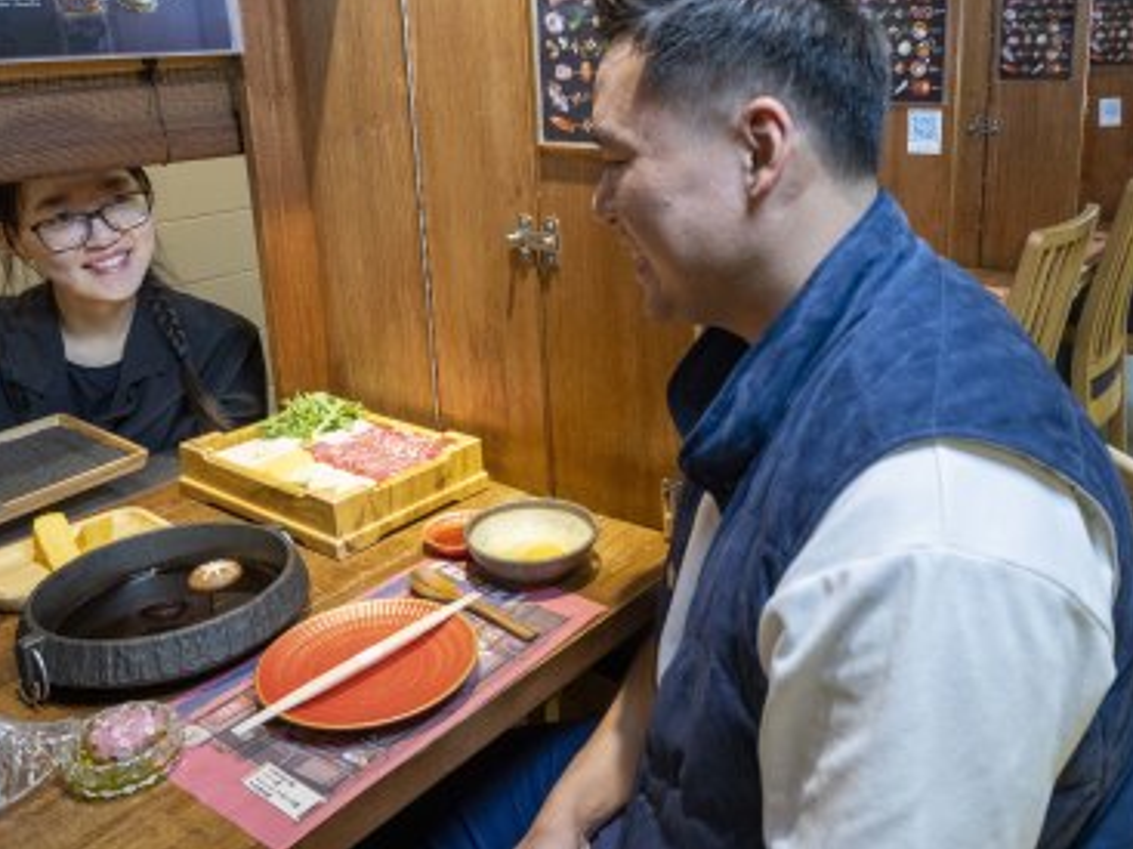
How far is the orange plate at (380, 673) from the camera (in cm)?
124.7
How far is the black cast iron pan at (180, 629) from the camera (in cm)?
131.5
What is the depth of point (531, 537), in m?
1.502
